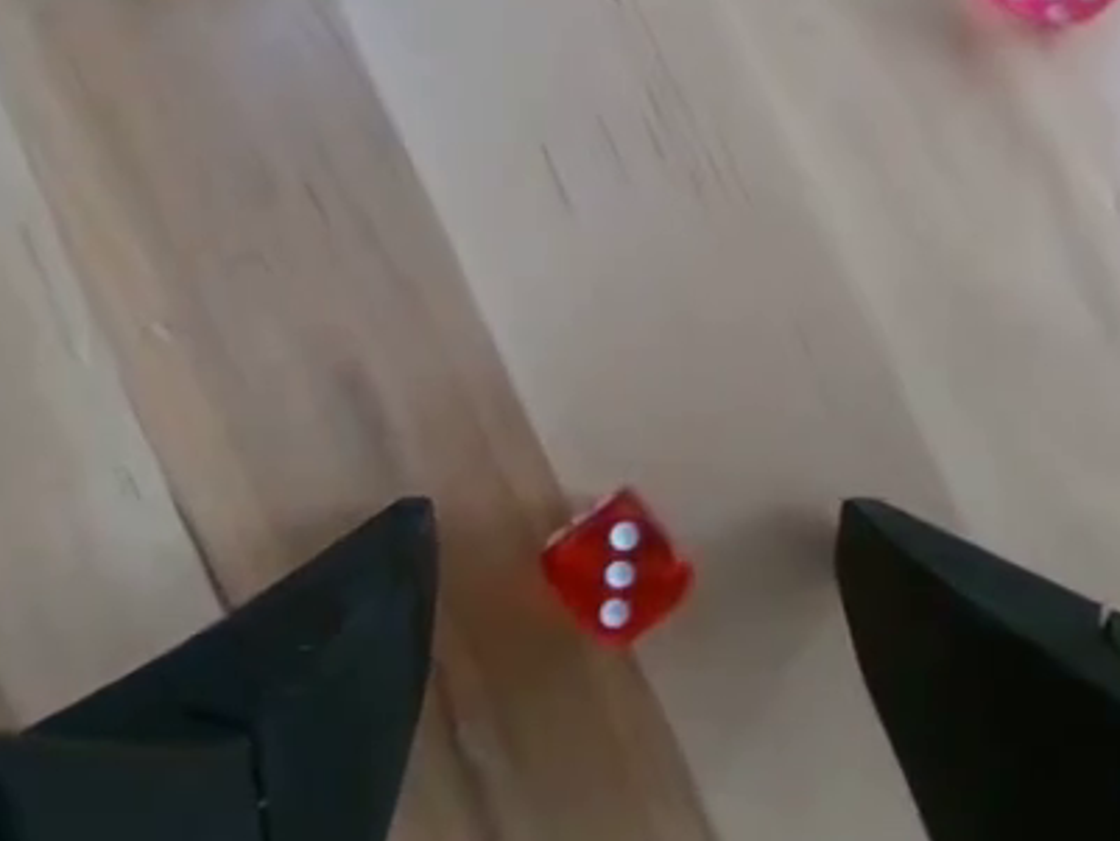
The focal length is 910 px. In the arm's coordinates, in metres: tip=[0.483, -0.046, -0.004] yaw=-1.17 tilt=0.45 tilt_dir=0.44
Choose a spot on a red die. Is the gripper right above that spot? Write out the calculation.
Red die: pixel (615, 568)
Spot straight below the gripper: (655, 531)
Error right in the picture ≈ -0.005 m
Error up in the picture ≈ -0.003 m
Picture right, in the arm's axes = (cos(yaw), sin(yaw)) = (cos(-1.17), sin(-1.17)) = (0.390, -0.921)
Picture up, in the arm's axes = (-sin(yaw), cos(yaw)) = (0.921, 0.390)
Move = error right × picture right + error up × picture up = -0.005 × (0.390, -0.921) + (-0.003) × (0.921, 0.390) = (-0.005, 0.003) m
Goal = tip + move = (0.483, -0.046) + (-0.005, 0.003) = (0.478, -0.043) m
Length of the move = √((-0.005)² + 0.003²) = 0.006 m
Lined up (within 0.02 m)? 0.006 < 0.02, so yes
